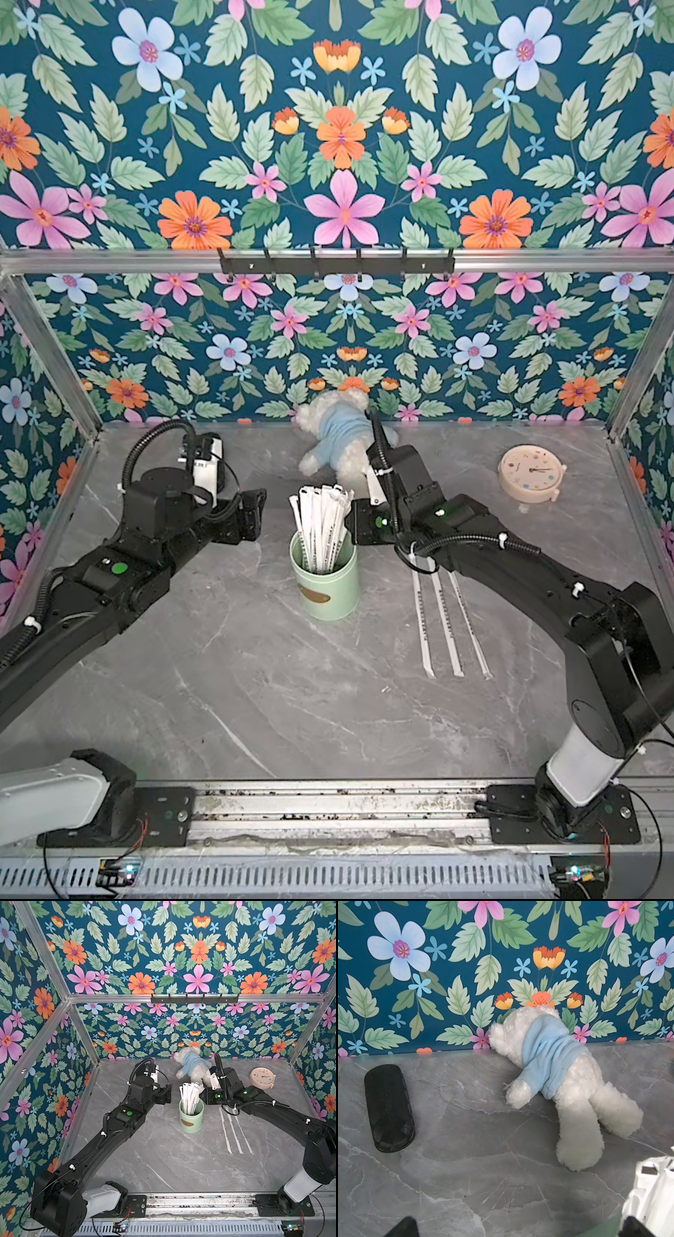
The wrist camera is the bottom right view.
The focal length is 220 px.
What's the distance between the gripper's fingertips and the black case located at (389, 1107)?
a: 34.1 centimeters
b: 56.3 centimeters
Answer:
a
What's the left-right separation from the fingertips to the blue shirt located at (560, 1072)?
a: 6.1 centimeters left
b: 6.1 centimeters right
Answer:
b
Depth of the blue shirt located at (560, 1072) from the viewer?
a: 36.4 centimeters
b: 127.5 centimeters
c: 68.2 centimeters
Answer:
a
